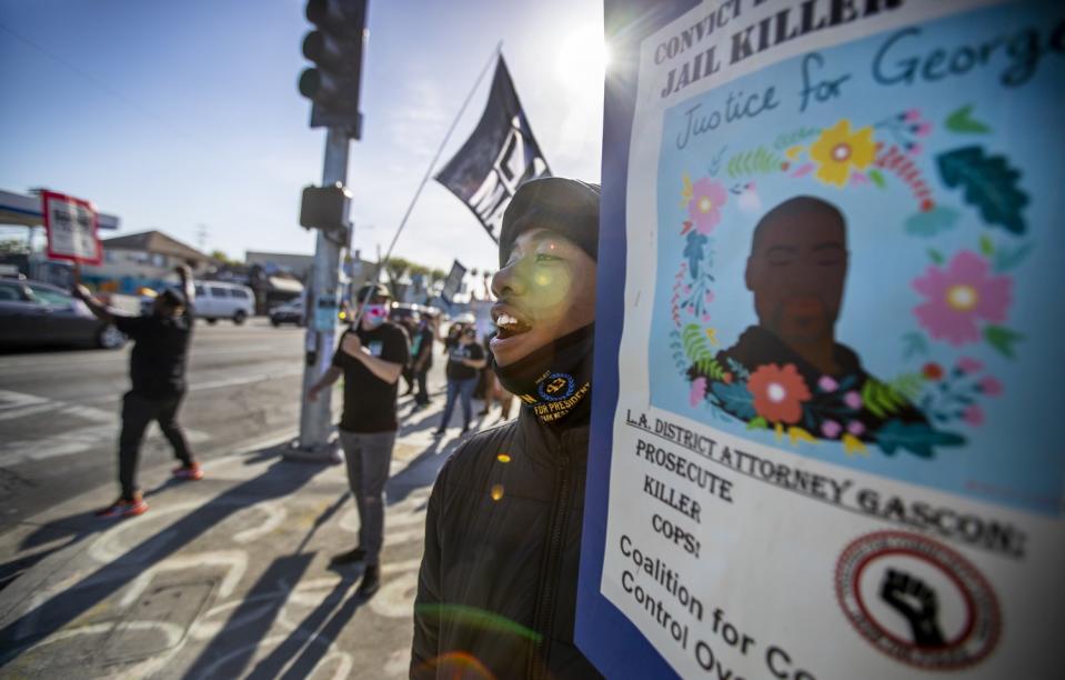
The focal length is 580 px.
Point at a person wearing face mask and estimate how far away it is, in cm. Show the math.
Location: (368, 419)
Edges: (363, 597), (372, 283)
Span in pixels = √((372 - 363)² + (597 - 283)²) = 314 px
True span ≈ 173.4 cm
Distance from the camera = focal length · true span / span in pixels = 580 · 173.4 / 314 = 320.3 cm
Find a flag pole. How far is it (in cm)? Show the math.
Location: (434, 162)
Edges: (352, 325), (501, 40)
Span in pixels = √((501 - 352)² + (325 - 40)²) = 322 px
True span ≈ 159.4 cm
Distance from the camera = focal length · true span / span in pixels = 580 · 159.4 / 322 = 287.1 cm
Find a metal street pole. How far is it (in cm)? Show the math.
Location: (323, 318)
Edges: (313, 458), (337, 128)
Span in pixels = √((337 - 313)² + (458 - 128)²) = 331 px
True span ≈ 277.8 cm
Distance from the camera = focal length · true span / span in pixels = 580 · 277.8 / 331 = 486.8 cm
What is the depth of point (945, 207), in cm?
66.7
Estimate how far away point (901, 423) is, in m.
0.69
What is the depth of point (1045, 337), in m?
0.63
